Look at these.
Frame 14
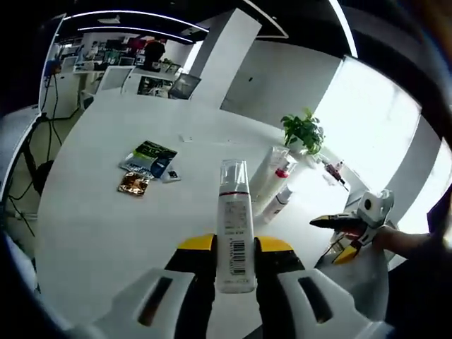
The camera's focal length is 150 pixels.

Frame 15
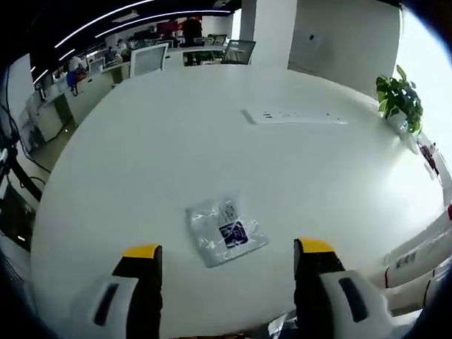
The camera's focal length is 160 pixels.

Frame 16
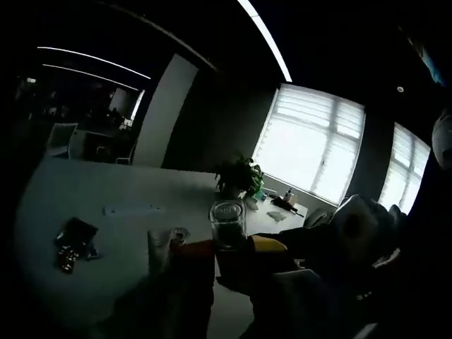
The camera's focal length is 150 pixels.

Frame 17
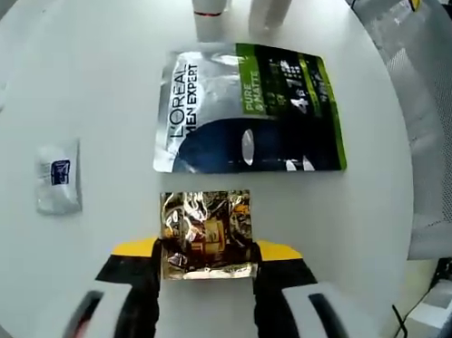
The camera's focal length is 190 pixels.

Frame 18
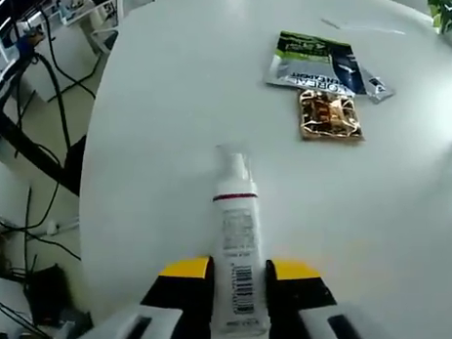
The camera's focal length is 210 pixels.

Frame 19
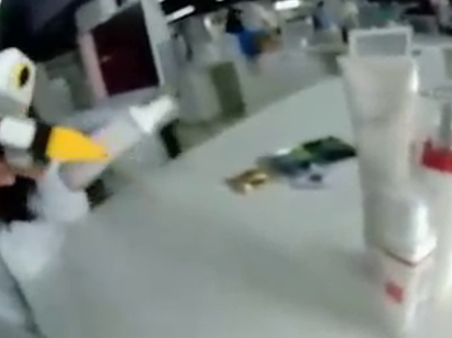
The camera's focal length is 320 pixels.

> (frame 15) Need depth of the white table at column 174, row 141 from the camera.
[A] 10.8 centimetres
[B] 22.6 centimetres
B
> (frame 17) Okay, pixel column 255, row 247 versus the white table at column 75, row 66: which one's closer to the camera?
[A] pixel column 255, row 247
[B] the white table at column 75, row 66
A
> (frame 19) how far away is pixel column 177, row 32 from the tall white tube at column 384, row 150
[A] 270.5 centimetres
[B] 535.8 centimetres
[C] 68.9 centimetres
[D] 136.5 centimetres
B
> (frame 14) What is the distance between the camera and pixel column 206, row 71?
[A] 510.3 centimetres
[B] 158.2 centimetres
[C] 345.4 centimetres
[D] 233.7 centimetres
D
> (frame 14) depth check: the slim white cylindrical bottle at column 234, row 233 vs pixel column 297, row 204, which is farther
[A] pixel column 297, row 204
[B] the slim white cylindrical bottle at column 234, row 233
A
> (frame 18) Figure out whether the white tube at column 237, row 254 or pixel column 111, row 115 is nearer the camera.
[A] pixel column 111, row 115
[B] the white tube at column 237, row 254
B
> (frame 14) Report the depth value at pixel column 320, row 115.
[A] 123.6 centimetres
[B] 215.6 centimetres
B
